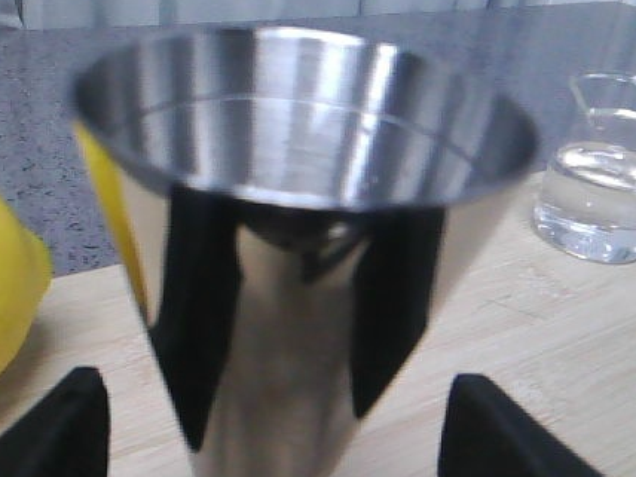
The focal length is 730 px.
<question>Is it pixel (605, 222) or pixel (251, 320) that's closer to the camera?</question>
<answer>pixel (251, 320)</answer>
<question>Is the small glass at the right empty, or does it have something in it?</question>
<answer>It has clear liquid in it</answer>
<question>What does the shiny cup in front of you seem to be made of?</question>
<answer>It seems to be made of polished metal, such as stainless steel.</answer>
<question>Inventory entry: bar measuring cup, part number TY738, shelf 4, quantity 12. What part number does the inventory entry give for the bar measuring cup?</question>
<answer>TY738</answer>
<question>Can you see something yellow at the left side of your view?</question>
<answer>Yes, there is a rounded yellow object at the left edge.</answer>
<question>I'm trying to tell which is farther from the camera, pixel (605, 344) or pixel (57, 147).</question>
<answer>pixel (57, 147)</answer>
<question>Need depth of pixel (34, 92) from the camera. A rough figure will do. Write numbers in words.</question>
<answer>sixteen inches</answer>
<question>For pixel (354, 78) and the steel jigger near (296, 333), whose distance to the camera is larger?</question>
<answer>pixel (354, 78)</answer>
